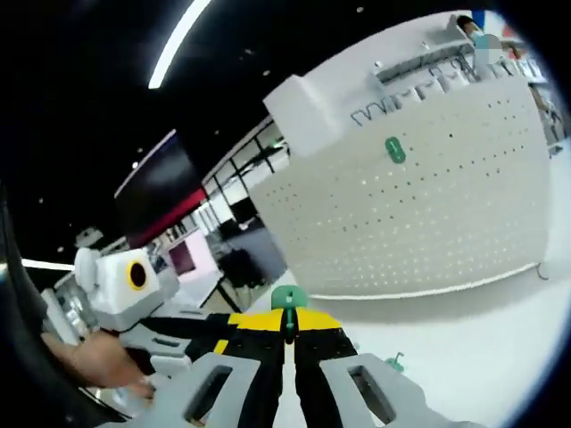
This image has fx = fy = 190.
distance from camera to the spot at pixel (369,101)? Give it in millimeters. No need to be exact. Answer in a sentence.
The depth is 2066mm.
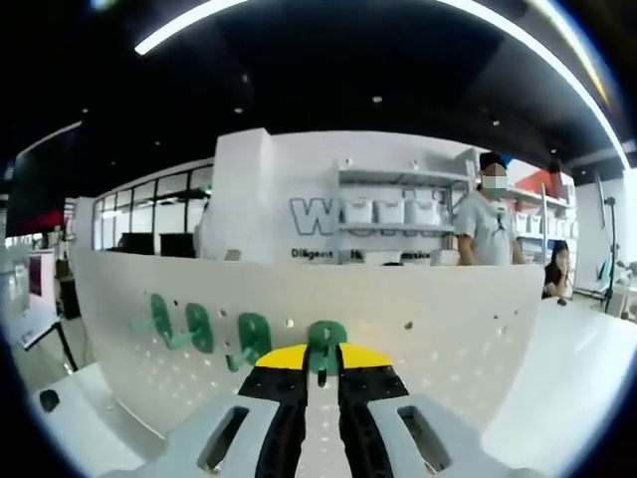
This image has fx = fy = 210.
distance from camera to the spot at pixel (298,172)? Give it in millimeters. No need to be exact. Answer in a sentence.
The depth is 2615mm.
